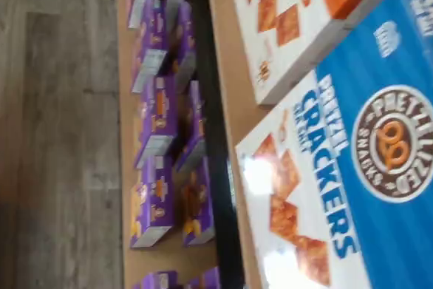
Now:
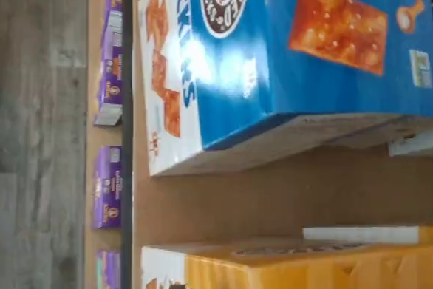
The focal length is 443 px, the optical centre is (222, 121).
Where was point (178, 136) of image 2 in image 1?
[326, 284]
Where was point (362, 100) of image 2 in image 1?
out of view
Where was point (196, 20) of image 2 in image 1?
[350, 180]
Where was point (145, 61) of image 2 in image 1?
[253, 203]
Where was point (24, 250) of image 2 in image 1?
out of view
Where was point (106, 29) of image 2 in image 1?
[144, 151]
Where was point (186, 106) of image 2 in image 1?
[340, 257]
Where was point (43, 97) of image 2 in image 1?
[77, 223]
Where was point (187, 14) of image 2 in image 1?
[332, 173]
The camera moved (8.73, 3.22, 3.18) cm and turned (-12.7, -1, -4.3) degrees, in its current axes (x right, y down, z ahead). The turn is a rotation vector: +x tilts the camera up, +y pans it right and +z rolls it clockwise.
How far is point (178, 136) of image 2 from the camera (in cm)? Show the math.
In image 1: (326, 284)
Lens distortion: small
Corrected for the turn = (326, 284) rotated by (12.7, 1, 4.3) degrees = (320, 187)
Disparity in x = 320 - 178 = 142 px
Pixels from centre = 320 - 222 = 98 px
Depth = (focal length * move right - pixels from centre * move ahead) / disparity = (443 * 8.73 - 98 * 3.18) / 142 = (3867.39 - 311.64) / 142 = 3555.75 / 142 = 25.0 cm
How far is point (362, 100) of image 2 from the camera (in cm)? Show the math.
In image 1: out of view, so can't triangulate
Depth by eye ≈ 14.6 cm
